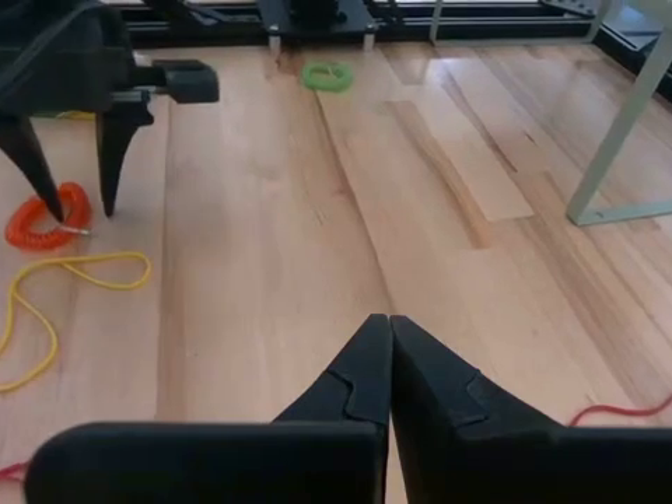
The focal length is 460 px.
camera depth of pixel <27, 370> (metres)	0.240
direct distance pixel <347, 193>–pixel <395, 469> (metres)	0.202
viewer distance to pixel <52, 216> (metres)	0.306
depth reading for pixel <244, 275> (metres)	0.291
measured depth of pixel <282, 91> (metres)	0.449
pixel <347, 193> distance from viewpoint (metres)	0.350
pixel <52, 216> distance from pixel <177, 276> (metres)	0.099
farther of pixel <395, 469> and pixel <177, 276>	pixel <177, 276>
